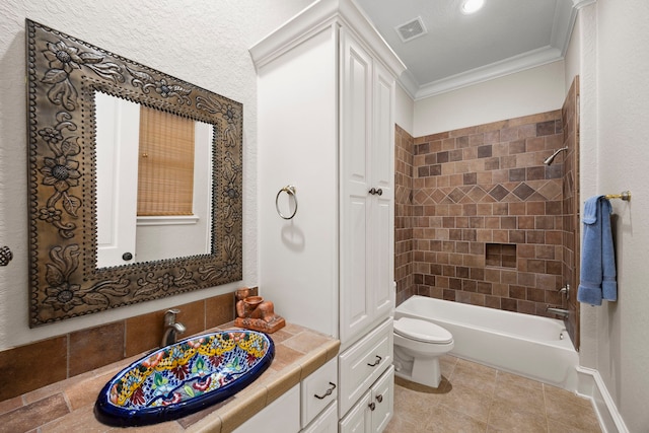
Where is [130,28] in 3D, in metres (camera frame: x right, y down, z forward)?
(-0.74, -0.71, 0.99)

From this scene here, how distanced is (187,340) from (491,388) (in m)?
2.27

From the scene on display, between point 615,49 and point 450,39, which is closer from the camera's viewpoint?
point 615,49

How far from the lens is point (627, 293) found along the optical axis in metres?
1.32

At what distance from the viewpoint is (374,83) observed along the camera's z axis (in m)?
1.38

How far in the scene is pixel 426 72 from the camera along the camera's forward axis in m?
2.88

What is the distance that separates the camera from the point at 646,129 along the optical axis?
3.68 ft

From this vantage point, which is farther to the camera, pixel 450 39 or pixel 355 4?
pixel 450 39

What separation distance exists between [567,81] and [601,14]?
0.79 m

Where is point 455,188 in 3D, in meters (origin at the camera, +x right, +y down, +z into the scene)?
(1.50, -0.33, 2.99)

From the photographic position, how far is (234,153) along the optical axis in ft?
4.30

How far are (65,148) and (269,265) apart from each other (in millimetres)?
903

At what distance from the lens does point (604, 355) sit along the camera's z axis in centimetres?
168

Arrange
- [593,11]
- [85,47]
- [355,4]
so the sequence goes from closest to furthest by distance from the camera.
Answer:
[85,47] < [355,4] < [593,11]

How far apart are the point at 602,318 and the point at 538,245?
1.00 metres

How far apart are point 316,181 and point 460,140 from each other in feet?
8.16

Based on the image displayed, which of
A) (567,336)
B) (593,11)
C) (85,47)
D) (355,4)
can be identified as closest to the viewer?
(85,47)

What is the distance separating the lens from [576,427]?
1.64 m

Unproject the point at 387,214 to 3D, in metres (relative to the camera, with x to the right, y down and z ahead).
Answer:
(0.37, -0.01, 1.54)

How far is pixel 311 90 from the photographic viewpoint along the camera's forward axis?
1.19 meters

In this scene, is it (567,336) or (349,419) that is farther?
(567,336)

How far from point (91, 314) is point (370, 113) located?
1.43 m

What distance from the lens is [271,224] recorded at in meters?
1.38
